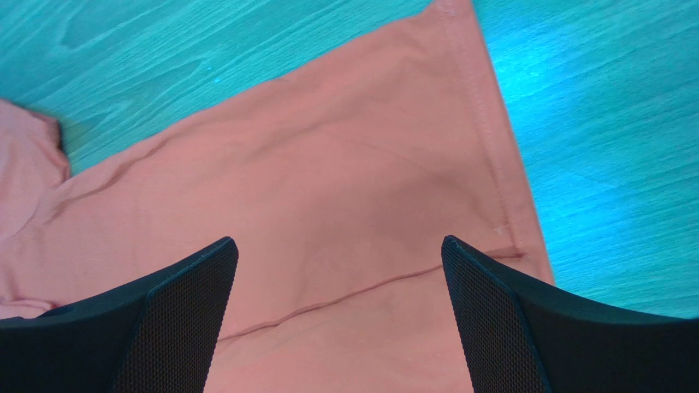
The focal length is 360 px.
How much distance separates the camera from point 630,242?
0.722ft

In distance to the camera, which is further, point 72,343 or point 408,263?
point 408,263

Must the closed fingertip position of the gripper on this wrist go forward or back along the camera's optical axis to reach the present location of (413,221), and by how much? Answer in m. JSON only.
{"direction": "forward", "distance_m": 0.105}

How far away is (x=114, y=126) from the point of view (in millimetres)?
308

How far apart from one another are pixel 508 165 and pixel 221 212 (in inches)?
8.67

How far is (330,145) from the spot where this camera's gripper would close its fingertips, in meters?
0.126

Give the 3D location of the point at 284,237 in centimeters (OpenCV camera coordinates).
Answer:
(-5.2, 3.1, 28.3)

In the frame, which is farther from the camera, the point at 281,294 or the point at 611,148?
the point at 281,294

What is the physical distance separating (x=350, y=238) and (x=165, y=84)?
0.641 feet

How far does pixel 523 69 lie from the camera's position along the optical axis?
8.66 inches

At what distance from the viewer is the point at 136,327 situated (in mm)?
81

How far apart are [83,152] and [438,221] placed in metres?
0.318

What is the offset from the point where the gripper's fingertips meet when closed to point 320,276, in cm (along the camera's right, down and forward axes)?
(-1.8, 4.1, 13.1)

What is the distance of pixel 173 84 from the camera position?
286 millimetres

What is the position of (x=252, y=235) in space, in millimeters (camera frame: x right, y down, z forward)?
(-80, 30, 290)

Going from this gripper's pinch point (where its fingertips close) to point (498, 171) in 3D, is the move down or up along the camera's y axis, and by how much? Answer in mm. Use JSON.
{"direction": "up", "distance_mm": 38}

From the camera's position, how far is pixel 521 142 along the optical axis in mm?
227

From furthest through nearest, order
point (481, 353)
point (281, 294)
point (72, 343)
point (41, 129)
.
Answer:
1. point (41, 129)
2. point (281, 294)
3. point (481, 353)
4. point (72, 343)

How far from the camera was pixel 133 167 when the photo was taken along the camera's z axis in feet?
1.015

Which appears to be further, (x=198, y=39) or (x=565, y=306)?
(x=198, y=39)

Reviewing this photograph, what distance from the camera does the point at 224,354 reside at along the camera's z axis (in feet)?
1.036

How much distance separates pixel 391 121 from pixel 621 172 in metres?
0.145

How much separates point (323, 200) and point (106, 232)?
0.218m

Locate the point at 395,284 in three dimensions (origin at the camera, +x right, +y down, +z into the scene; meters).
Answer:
(0.034, 0.064, 0.265)

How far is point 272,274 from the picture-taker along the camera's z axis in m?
0.291

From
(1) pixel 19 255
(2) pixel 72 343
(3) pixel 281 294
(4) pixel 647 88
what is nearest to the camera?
(2) pixel 72 343

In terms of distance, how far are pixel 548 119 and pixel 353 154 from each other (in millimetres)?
128
